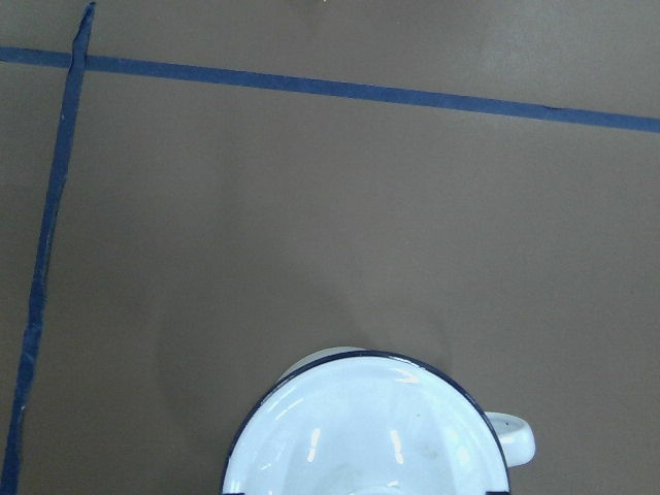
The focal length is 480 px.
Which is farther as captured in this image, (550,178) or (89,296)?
(550,178)

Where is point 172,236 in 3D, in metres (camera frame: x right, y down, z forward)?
(-0.094, -0.008, 0.286)

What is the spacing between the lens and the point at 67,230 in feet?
0.924

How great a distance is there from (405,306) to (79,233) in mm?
198

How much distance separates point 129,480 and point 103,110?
21.6 cm

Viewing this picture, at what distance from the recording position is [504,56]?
0.313 meters

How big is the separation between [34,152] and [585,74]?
0.350 metres

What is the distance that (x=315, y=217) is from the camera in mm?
293

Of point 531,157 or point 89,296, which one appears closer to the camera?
point 89,296

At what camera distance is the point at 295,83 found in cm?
30.1

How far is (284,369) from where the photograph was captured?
0.281 m

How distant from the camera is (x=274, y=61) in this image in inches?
11.88

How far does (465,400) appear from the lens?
0.198 metres

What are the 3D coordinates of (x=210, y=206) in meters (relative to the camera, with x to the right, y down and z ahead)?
(-0.072, -0.026, 0.289)

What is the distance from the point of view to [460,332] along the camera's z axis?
291 mm

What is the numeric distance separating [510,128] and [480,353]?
144 millimetres

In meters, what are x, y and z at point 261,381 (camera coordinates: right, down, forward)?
(-0.040, 0.076, 0.280)

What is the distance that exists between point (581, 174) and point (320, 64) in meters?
0.181

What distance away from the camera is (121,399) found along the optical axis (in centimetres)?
27.3

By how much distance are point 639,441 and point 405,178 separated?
0.704 feet

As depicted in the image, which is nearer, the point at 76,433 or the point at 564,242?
the point at 76,433
